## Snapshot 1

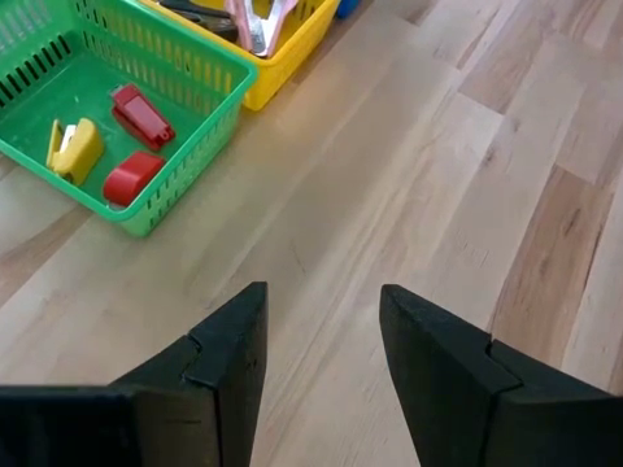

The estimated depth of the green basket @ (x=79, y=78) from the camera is 27.1cm.
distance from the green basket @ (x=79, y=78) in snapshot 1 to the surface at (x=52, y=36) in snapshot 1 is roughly 2.8cm
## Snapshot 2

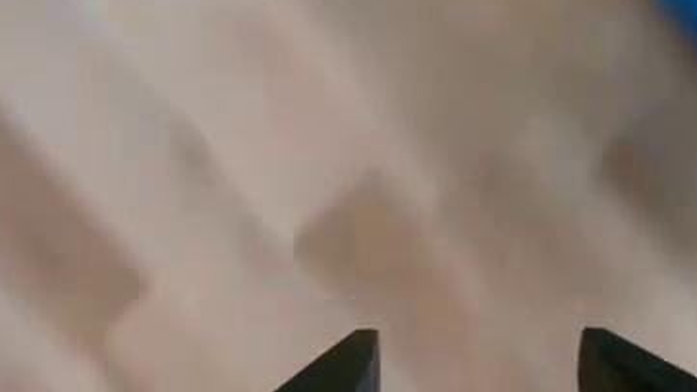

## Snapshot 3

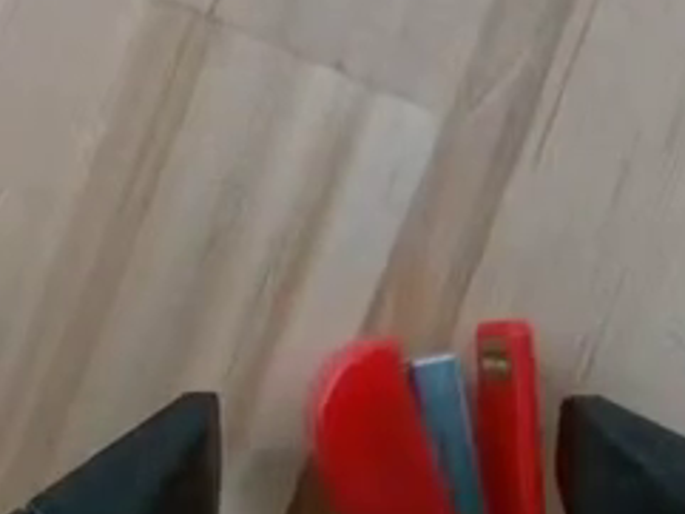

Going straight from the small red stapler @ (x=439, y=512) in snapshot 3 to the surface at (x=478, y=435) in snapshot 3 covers 1.3cm.
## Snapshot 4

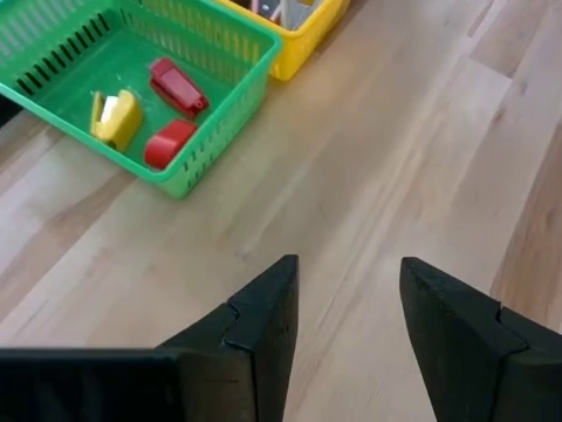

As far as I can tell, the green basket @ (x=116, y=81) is 27.6cm from the camera.
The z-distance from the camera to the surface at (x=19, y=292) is 22.1cm.
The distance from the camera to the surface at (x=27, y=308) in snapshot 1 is 20.9cm.
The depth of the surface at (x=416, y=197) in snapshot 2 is 20.3cm.
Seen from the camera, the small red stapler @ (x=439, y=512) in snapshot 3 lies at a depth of 10.3cm.
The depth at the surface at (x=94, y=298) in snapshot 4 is 21.9cm.
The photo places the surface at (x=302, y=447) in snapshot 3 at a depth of 11.9cm.
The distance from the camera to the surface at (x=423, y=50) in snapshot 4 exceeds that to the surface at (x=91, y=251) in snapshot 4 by 6.4cm.
